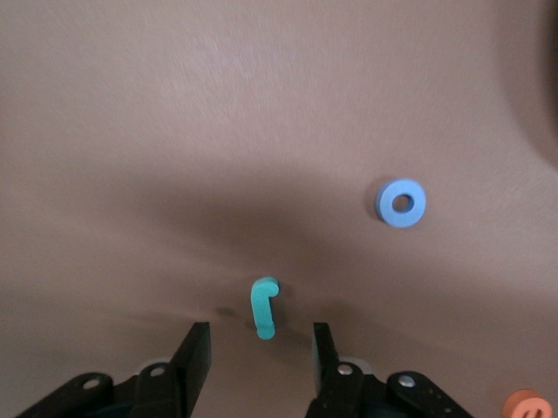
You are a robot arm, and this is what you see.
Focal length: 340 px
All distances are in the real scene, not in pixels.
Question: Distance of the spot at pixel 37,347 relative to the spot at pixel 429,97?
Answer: Around 24.6 centimeters.

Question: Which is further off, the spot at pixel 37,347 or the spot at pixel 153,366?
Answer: It would be the spot at pixel 37,347.

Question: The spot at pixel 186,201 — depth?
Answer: 17.2 centimeters from the camera.

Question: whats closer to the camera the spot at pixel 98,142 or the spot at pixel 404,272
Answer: The spot at pixel 98,142, by the look of it.

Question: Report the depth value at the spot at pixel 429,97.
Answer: Around 17.0 centimeters.

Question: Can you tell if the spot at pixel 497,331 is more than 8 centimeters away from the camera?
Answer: Yes.

